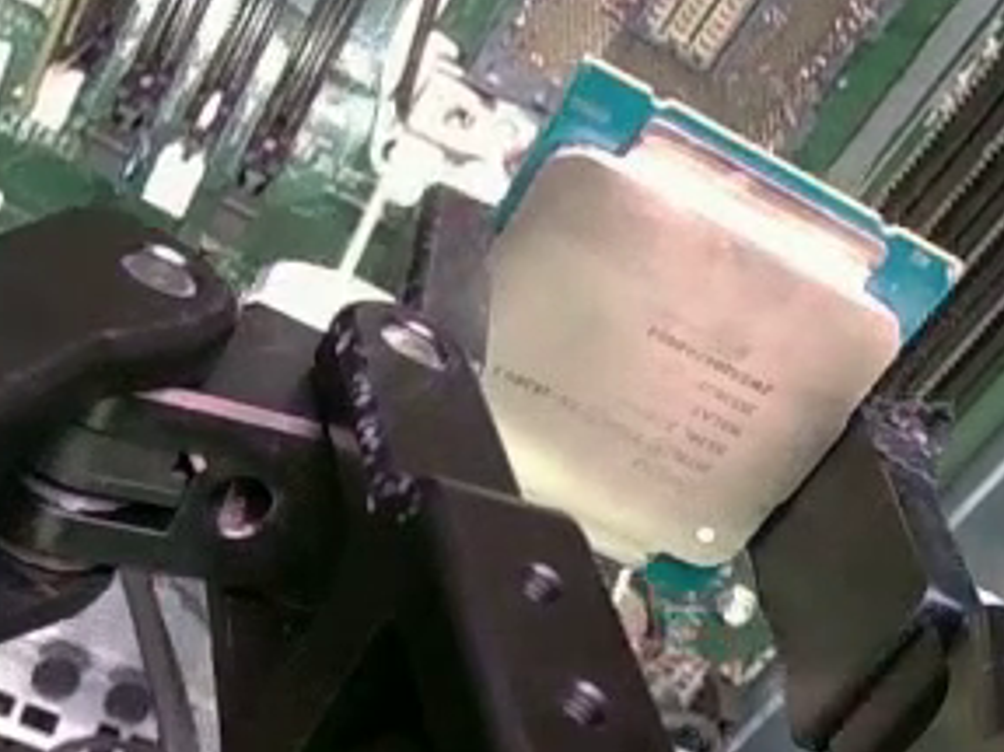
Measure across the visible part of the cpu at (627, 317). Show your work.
True size: about 4.2 cm
Edge pixels: (494, 242), (838, 437)
Size in pixels = sqrt((838 - 494)^2 + (437 - 242)^2) = 395 px
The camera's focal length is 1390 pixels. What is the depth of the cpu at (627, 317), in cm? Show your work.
Distance from the camera = focal length * true size / size in pixels = 1390 * 4.2 / 395 = 14.8 cm
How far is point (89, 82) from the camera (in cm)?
21.0
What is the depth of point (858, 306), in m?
0.141
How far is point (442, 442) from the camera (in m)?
0.100
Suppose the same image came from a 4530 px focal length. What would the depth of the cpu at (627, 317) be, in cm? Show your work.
Distance from the camera = focal length * true size / size in pixels = 4530 * 4.2 / 395 = 48.2 cm
